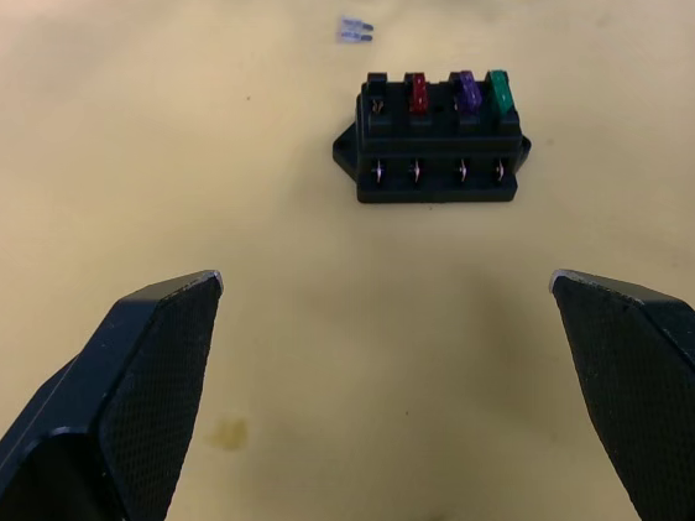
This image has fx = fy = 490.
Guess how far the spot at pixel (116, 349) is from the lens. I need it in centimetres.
6.4 centimetres
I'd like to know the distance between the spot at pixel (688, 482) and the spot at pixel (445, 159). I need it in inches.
4.5 inches
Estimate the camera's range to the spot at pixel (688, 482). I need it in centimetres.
6.4 centimetres
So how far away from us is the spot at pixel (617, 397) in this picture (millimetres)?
80 millimetres
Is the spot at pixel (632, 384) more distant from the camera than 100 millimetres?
no
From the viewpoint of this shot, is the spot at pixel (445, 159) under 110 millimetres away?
no
